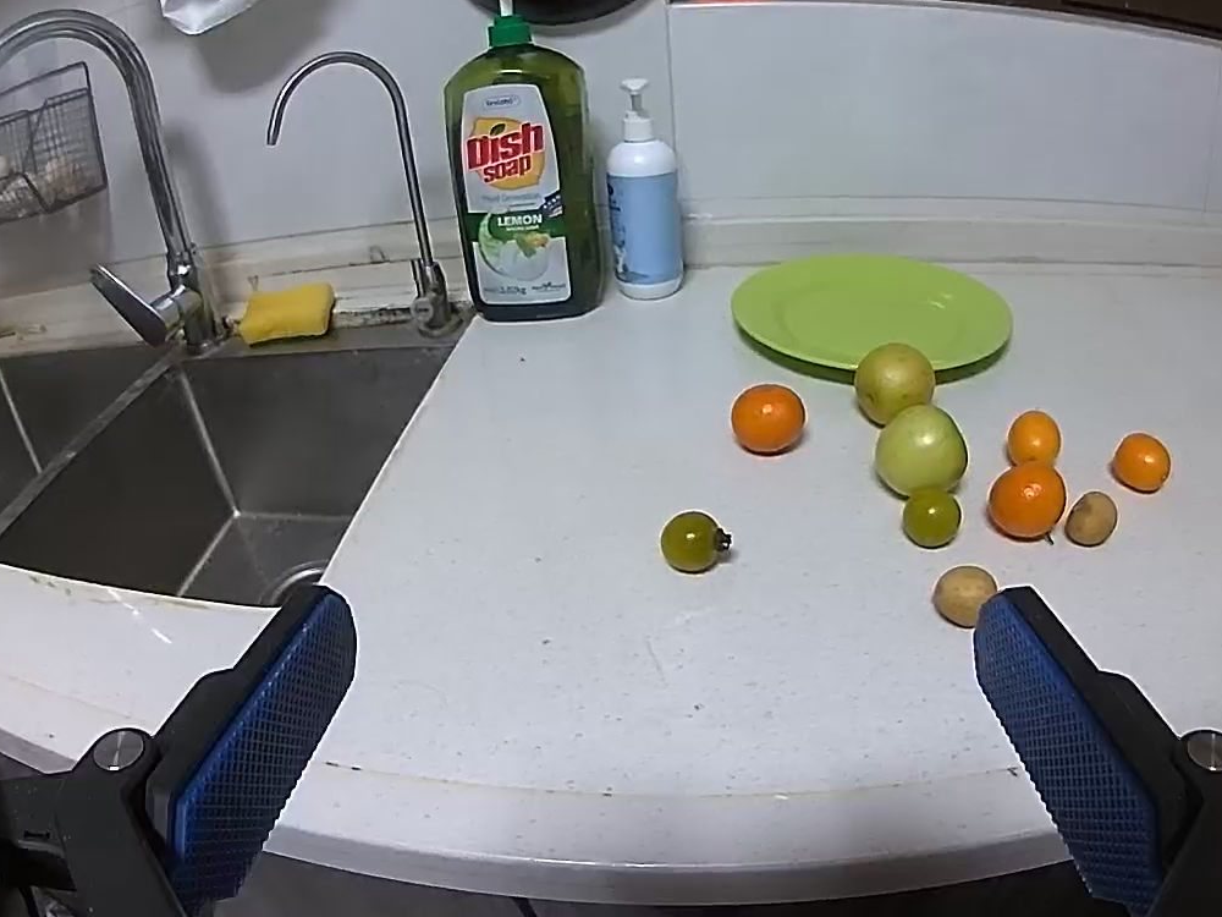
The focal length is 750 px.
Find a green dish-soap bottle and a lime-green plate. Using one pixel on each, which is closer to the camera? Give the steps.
Green dish-soap bottle: pixel (513, 108), depth ≈ 53.8 cm
Lime-green plate: pixel (826, 312), depth ≈ 59.5 cm
Depths: 53.8 < 59.5
Answer: green dish-soap bottle
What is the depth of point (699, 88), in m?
0.651
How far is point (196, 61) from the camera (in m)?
0.631
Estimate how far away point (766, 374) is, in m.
0.521
